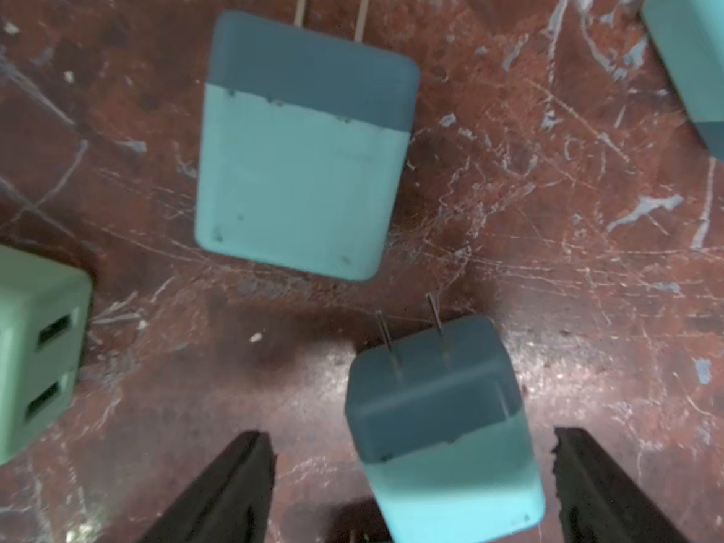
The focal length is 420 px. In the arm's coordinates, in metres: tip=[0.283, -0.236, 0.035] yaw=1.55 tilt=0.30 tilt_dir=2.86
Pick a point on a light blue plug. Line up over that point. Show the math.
Light blue plug: pixel (302, 168)
Spot straight below the gripper: (411, 446)
Gap right in the image ≈ -0.022 m
Gap up in the image ≈ 0.061 m
Image right, in the arm's axes = (cos(yaw), sin(yaw)) = (cos(1.55), sin(1.55)) = (0.021, 1.000)
Image up, in the arm's axes = (-sin(yaw), cos(yaw)) = (-1.000, 0.021)
Move = gap right × image right + gap up × image up = -0.022 × (0.021, 1.000) + 0.061 × (-1.000, 0.021) = (-0.061, -0.021) m
New position = tip + move = (0.283, -0.236) + (-0.061, -0.021) = (0.222, -0.257) m
Distance to move = √((-0.061)² + (-0.021)²) = 0.065 m
Lined up before the move (within 0.02 m)? 0.065 ≥ 0.02, so no
